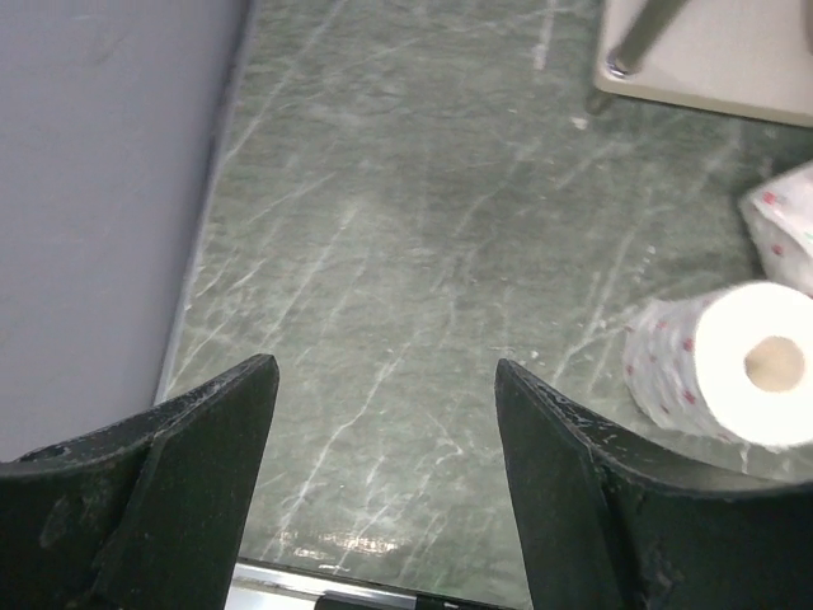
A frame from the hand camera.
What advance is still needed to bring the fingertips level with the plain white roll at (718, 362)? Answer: approximately 0.101 metres
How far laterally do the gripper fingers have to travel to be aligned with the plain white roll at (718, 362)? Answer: 0.202 metres right
